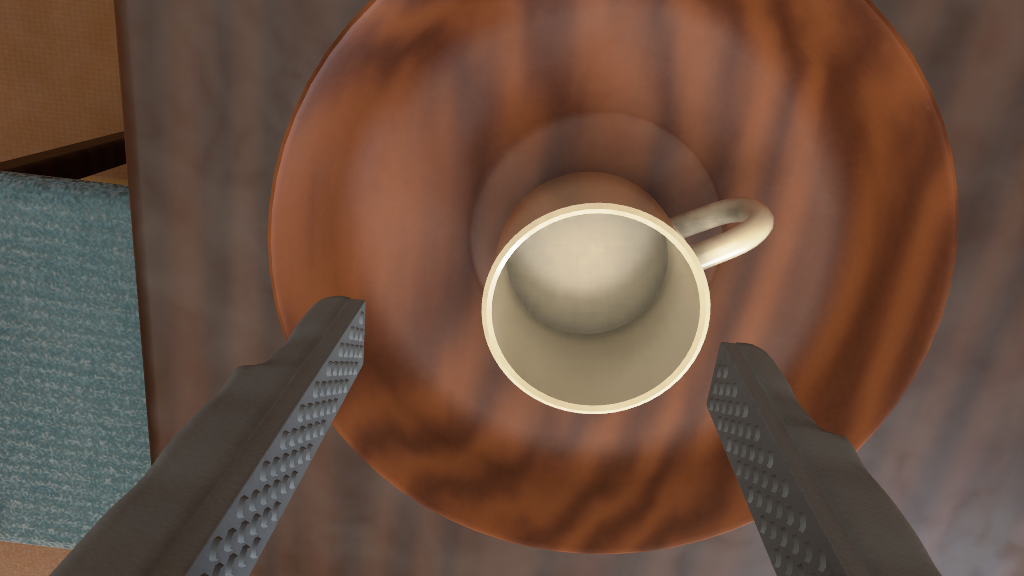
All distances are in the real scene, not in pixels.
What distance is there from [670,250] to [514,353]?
0.299ft

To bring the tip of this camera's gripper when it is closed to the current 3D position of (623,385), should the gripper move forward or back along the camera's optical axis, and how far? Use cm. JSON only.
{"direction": "forward", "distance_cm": 14.2}

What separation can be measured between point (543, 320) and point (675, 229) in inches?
4.05

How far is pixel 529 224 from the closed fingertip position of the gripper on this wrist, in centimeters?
11.3

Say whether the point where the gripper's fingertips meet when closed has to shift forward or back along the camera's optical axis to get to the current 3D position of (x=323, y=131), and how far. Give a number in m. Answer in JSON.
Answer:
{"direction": "forward", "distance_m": 0.128}

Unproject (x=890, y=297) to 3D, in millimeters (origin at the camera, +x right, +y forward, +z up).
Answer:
(165, 313, -4)

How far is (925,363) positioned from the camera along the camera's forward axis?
1.224 feet

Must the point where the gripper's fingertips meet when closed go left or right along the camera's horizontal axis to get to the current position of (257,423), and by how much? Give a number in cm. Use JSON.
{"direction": "left", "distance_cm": 4.6}

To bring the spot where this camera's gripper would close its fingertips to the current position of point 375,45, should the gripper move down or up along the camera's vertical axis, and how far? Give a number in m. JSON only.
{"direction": "up", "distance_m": 0.110}

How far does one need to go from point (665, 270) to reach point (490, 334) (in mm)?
106

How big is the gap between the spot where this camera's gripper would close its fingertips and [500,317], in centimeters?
14.3

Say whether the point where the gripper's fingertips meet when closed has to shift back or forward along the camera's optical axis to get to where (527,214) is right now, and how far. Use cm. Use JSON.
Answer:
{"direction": "forward", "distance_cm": 12.6}

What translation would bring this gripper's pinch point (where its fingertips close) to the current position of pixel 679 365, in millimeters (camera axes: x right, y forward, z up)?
(61, 123, -16)

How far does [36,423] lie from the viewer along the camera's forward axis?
79.5cm

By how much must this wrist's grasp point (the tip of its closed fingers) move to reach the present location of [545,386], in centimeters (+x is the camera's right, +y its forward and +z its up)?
(0.8, 13.7, -2.7)

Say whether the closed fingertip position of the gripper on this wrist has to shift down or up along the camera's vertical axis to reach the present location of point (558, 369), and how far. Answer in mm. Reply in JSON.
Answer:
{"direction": "down", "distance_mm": 22}

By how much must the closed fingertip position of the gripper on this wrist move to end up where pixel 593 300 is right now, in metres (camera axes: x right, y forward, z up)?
(0.034, 0.189, 0.009)

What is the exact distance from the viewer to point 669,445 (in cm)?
37.0

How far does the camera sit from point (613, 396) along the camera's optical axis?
0.303 metres

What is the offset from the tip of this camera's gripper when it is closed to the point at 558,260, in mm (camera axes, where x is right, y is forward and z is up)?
(16, 183, 28)
